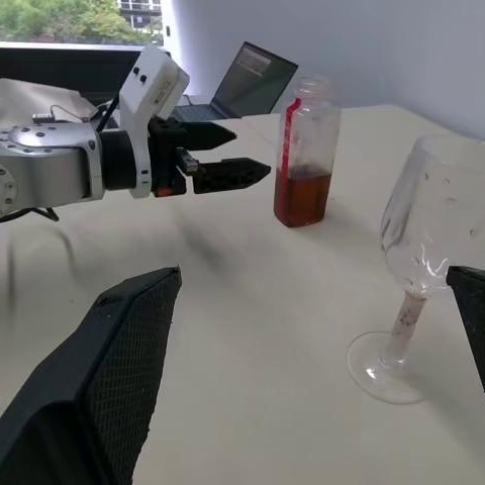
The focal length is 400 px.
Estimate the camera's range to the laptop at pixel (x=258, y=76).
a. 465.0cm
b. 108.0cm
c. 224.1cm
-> b
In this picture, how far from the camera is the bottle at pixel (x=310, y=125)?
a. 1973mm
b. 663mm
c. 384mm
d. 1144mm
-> c
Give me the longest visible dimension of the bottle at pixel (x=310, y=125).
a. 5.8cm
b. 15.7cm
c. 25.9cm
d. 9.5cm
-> b
